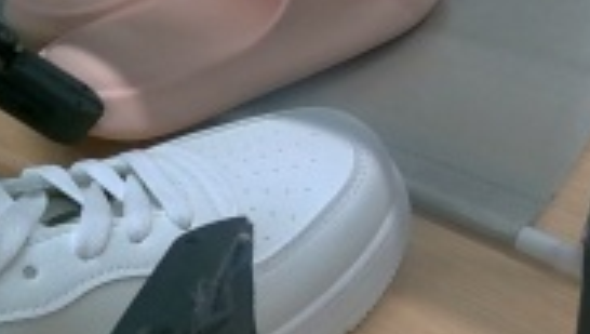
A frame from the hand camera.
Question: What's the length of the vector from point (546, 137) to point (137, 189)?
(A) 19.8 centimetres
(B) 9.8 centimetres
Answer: A

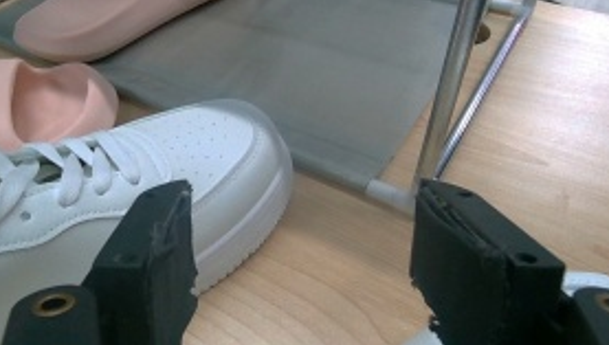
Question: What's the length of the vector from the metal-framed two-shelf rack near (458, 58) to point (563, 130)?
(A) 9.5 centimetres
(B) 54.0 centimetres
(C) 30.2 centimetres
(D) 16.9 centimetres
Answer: D

